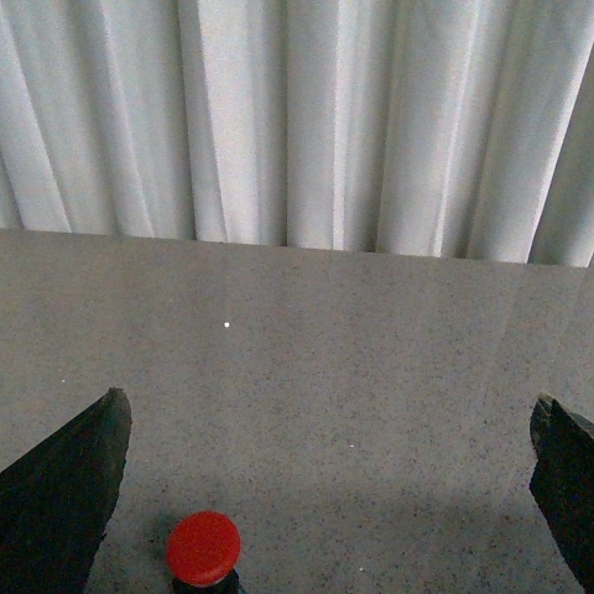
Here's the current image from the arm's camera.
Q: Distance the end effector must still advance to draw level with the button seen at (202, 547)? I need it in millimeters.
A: about 75 millimeters
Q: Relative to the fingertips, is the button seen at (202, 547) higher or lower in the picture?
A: lower
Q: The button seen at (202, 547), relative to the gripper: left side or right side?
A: left
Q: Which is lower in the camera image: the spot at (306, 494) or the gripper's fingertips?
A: the spot at (306, 494)
